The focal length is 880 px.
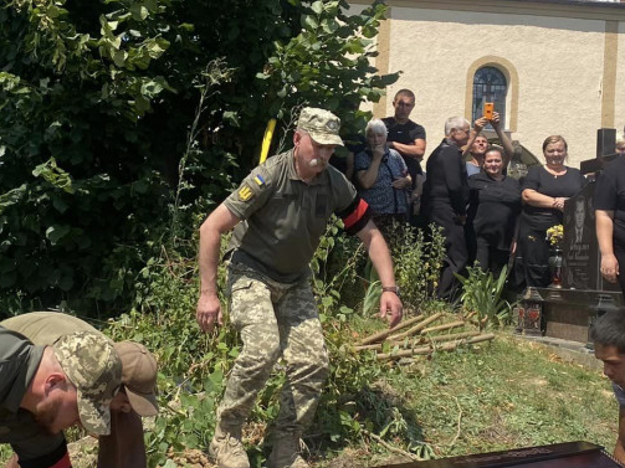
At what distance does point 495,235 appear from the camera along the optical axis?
8657 mm

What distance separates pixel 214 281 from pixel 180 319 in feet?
5.73

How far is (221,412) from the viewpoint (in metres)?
4.79

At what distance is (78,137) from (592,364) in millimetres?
4599

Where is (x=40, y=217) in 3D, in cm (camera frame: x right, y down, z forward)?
(-219, -13, 695)

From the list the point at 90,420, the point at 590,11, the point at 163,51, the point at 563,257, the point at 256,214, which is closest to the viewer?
the point at 90,420

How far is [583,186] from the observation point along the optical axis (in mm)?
8424

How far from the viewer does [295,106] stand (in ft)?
24.5

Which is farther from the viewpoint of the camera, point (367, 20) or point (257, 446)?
point (367, 20)

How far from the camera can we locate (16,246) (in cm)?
709

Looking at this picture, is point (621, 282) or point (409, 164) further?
point (409, 164)

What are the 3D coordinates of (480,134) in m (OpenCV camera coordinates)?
(2.00, -1.20, 10.75)

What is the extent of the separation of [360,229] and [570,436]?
2041 millimetres

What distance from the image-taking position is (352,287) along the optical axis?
778 centimetres

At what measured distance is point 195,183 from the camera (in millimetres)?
7433

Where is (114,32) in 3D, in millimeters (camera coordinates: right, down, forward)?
(-1503, -1532, 6588)

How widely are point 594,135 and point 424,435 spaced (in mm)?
18867

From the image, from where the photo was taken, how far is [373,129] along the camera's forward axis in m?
8.18

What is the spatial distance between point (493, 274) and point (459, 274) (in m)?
0.44

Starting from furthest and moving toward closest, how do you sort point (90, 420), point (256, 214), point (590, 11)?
1. point (590, 11)
2. point (256, 214)
3. point (90, 420)

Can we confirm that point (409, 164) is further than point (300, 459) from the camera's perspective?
Yes

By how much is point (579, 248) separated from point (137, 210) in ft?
12.9

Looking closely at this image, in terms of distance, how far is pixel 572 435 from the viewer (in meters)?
5.93
